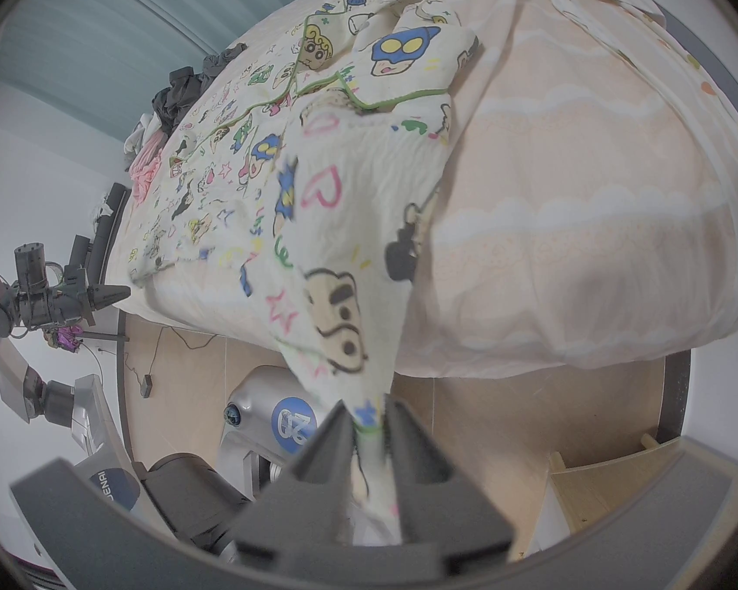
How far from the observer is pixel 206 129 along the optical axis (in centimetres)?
29.9

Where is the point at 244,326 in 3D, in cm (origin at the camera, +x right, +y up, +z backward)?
(-10.8, -2.8, -17.9)

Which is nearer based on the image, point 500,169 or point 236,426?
point 500,169

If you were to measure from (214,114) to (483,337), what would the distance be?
1.807 ft

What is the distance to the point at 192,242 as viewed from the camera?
0.704 ft

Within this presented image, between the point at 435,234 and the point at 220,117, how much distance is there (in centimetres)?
45.7

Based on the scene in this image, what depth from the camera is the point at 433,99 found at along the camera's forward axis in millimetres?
103

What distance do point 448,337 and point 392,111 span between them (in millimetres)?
133

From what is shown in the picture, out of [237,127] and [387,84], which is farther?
[237,127]

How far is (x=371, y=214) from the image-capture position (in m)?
0.091

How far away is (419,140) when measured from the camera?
9.1 cm

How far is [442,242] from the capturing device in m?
0.104

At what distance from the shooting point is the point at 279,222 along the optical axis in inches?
5.58

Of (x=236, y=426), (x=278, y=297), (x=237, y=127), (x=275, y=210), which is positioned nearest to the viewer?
(x=278, y=297)

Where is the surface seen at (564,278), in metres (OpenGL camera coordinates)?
(0.090, 0.007, -0.084)

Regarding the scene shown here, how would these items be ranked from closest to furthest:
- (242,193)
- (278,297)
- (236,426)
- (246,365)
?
(278,297) → (242,193) → (236,426) → (246,365)

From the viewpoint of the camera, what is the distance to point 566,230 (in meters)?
0.082

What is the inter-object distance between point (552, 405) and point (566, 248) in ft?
1.661

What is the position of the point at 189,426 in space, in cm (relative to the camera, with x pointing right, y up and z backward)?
(-93.5, -70.6, -88.3)

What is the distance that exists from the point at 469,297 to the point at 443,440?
0.518 m

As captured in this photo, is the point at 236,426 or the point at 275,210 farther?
the point at 236,426

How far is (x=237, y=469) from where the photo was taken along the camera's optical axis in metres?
0.387
